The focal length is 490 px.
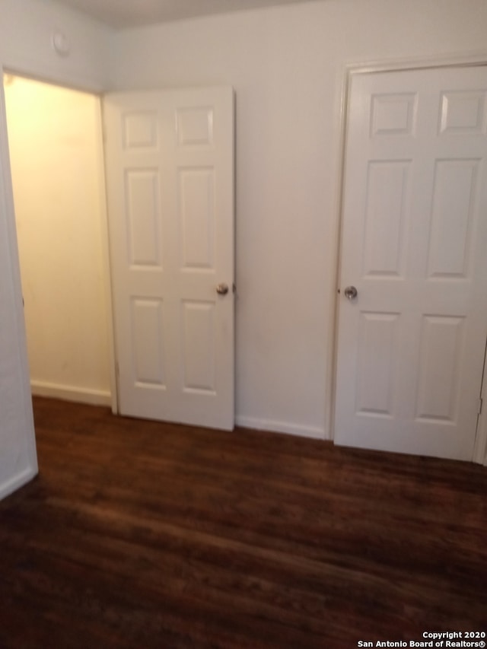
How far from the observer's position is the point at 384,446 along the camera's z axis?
2.88m

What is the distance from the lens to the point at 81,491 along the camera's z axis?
2479 millimetres

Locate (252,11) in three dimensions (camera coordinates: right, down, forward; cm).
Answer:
(5, -170, 266)

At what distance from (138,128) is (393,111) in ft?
4.75

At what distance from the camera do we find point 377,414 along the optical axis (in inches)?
113

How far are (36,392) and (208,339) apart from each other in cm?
159

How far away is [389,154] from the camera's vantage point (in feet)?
8.34

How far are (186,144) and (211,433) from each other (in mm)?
1759

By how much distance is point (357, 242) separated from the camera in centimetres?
268

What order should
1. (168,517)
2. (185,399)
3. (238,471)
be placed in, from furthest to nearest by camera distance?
1. (185,399)
2. (238,471)
3. (168,517)

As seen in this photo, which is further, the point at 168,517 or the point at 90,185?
the point at 90,185

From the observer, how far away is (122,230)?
10.0ft

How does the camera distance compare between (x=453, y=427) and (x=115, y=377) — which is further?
(x=115, y=377)

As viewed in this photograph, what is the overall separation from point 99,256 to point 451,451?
252cm

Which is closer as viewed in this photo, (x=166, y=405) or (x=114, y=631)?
(x=114, y=631)

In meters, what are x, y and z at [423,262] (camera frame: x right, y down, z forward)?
(0.96, -0.33, 2.61)

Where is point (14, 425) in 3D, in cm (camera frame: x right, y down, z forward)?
(-114, 51, 245)

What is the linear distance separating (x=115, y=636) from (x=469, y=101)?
2.74 meters

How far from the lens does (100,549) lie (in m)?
2.05

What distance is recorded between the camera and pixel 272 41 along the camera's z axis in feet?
8.75

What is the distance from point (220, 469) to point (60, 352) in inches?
65.3

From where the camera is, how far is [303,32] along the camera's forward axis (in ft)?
8.55

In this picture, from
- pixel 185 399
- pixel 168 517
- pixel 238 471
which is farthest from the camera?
pixel 185 399
